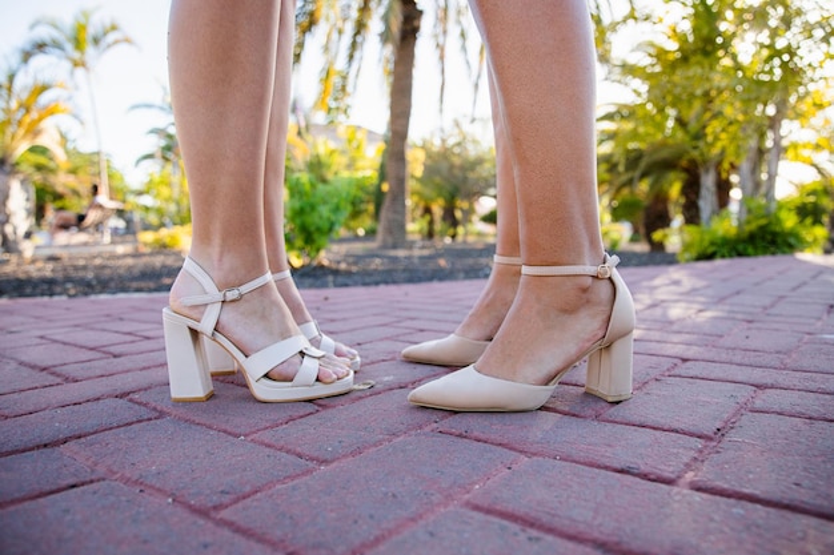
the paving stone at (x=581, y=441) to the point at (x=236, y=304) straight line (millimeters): 341
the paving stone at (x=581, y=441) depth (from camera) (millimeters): 610
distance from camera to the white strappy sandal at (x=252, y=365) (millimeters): 724
